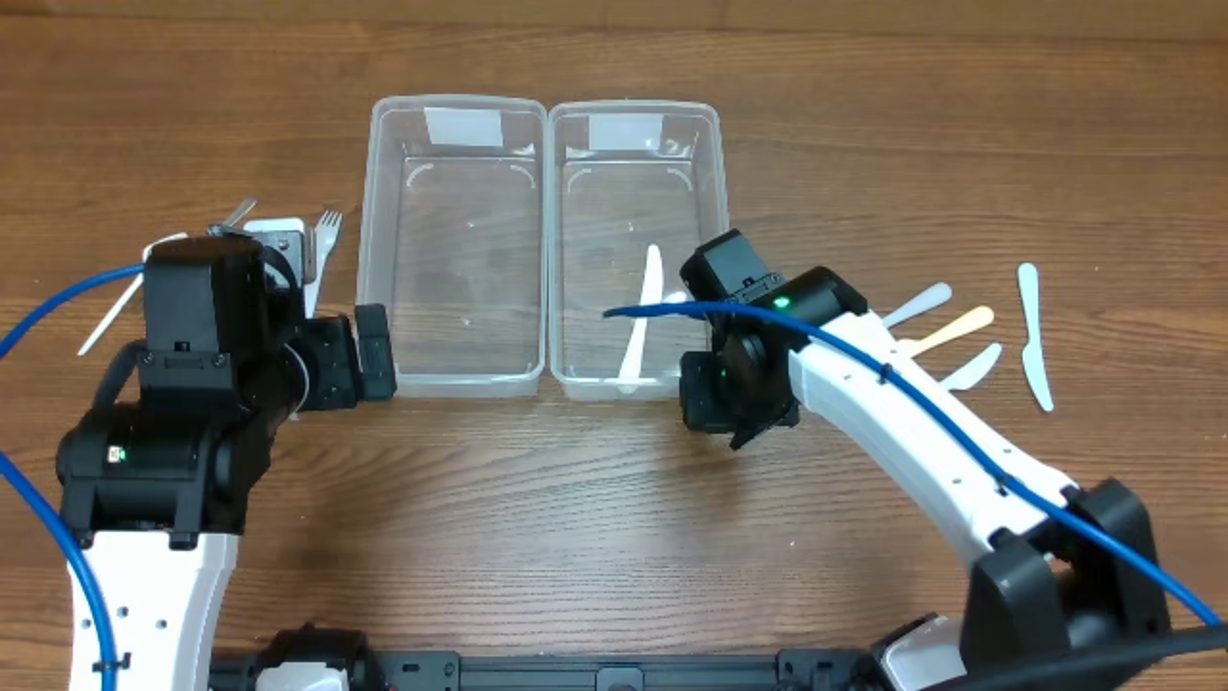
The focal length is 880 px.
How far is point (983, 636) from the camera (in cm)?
46.4
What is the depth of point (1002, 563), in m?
0.430
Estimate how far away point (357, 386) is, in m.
0.599
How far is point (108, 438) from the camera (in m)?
0.418
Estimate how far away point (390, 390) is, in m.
0.618
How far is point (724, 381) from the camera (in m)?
0.712
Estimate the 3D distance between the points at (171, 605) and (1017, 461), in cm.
43.1
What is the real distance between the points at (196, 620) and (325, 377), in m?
0.208
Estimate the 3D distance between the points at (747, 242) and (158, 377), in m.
0.406
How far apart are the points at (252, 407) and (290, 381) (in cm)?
7.5
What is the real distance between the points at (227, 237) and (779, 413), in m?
0.457
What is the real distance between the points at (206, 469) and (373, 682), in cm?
36.8
